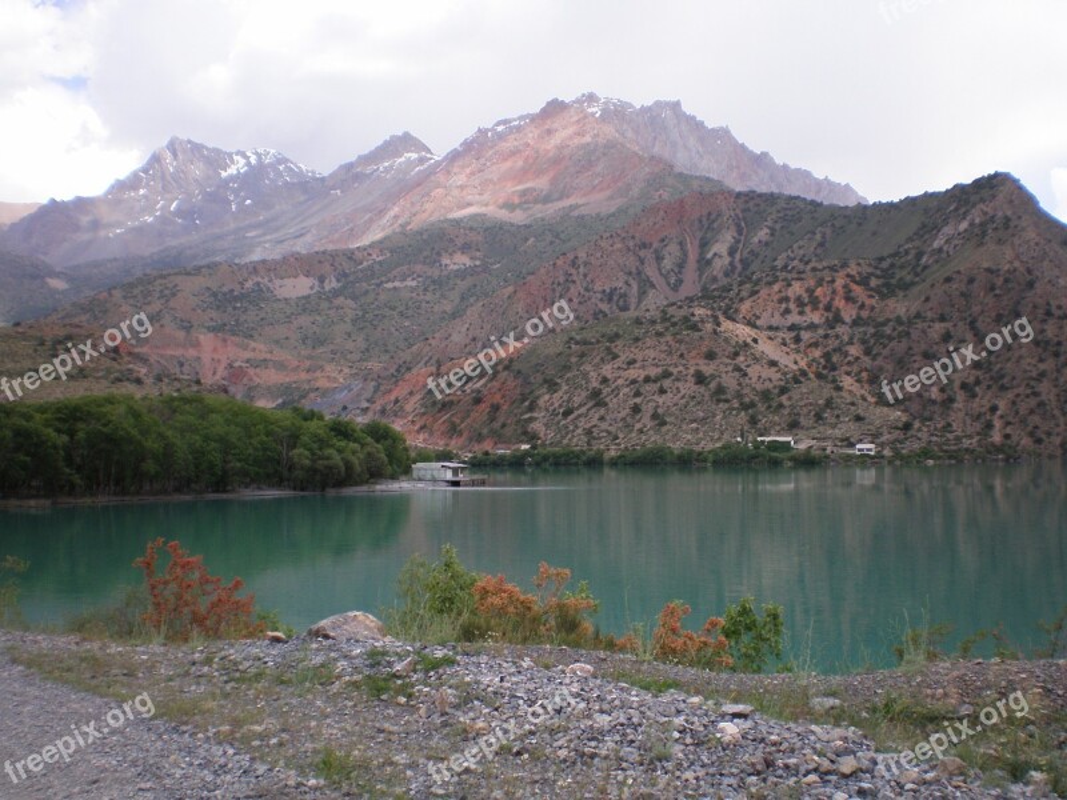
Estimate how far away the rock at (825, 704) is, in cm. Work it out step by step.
Endpoints: (809, 706), (841, 703)
True size ~ 29.6 cm
Size in the image = sqrt((841 - 809)**2 + (706 - 703)**2) = 32 px
Focal length ~ 910 px
Depth = focal length * true size / size in the image = 910 * 29.6 / 32 = 841.8 cm
